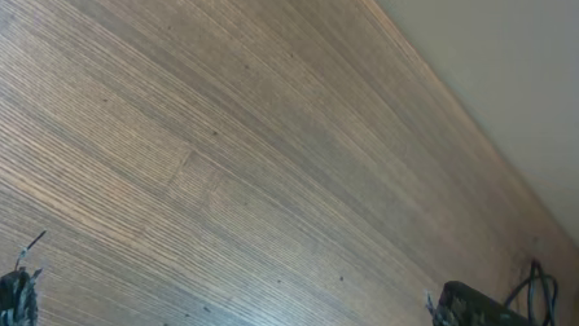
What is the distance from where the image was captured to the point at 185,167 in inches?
13.66

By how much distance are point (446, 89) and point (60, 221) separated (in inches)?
19.64

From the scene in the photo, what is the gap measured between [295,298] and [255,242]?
75mm

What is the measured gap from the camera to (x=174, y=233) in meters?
0.339

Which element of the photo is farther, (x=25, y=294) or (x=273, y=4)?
(x=273, y=4)

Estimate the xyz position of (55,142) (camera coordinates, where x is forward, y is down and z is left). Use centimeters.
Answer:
(28.3, -1.4, 16.8)

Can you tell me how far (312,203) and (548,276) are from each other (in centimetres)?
53.8

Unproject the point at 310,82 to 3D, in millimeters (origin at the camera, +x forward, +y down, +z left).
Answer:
(436, -84, -20)

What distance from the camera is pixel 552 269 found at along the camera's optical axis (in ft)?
2.512

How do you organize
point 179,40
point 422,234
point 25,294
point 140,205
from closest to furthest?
1. point 25,294
2. point 140,205
3. point 179,40
4. point 422,234

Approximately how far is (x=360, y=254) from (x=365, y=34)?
249mm

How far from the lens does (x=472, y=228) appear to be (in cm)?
61.5

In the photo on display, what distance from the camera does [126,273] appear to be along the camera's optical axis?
31.3cm

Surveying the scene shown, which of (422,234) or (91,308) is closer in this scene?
(91,308)

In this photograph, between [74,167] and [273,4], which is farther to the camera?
[273,4]

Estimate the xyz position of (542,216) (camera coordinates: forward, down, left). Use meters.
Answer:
(0.749, 0.089, -0.417)

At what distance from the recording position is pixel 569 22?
44.3cm

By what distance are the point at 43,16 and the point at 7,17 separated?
2.4cm

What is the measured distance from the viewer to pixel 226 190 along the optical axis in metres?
0.371

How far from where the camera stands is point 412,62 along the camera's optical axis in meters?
0.543

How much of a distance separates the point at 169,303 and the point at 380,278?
0.837ft

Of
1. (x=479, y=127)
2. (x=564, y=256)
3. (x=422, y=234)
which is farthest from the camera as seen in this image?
(x=564, y=256)

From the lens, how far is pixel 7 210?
26.4 centimetres
